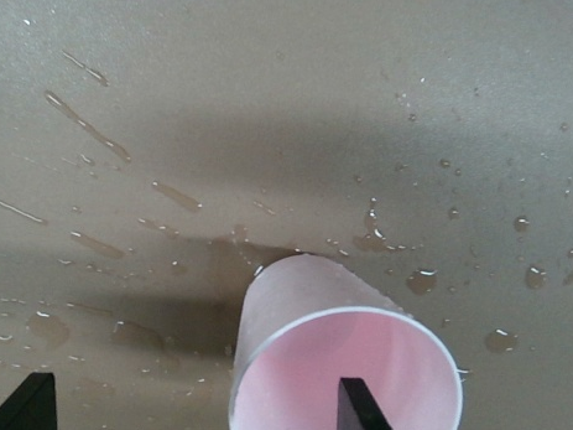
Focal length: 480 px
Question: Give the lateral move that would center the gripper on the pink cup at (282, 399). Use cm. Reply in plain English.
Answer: Should be 3.4 cm right.

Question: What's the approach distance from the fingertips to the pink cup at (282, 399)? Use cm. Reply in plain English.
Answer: About 4.0 cm along the axis.

